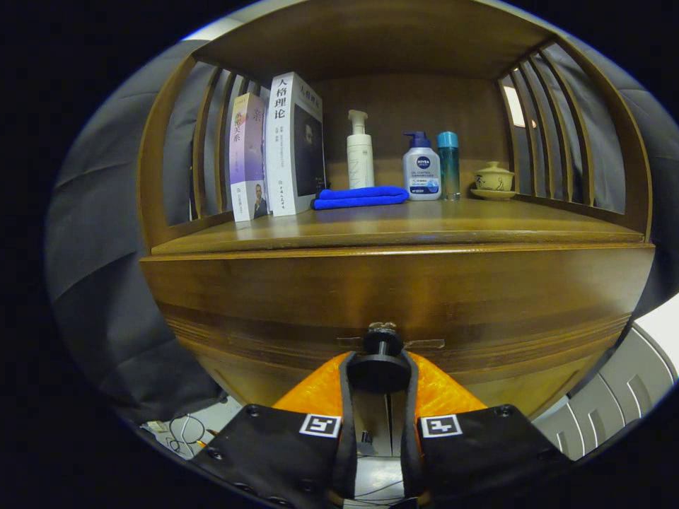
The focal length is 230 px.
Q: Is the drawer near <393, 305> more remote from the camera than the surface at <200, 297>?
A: no
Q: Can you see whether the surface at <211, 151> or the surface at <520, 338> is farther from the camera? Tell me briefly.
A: The surface at <211, 151> sits farther back.
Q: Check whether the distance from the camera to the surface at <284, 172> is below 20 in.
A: yes
